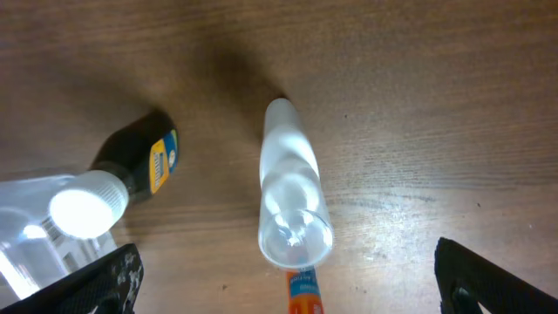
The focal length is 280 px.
The camera depth at point (462, 276) is 2.9 inches.
A straight line from point (310, 109) to point (214, 283) would be 8.2 inches long.
Looking through the camera, point (111, 128) is about 9.3 inches away.
A straight line from point (111, 128) to point (462, 276) would be 10.0 inches long.
Along the camera's viewing axis, point (346, 118) is 9.4 inches out.
In the real scene, point (36, 98) and point (346, 118) are separated by 10.0 inches, point to point.
Of point (36, 98) and point (214, 283), the one in front from the camera's view is point (36, 98).
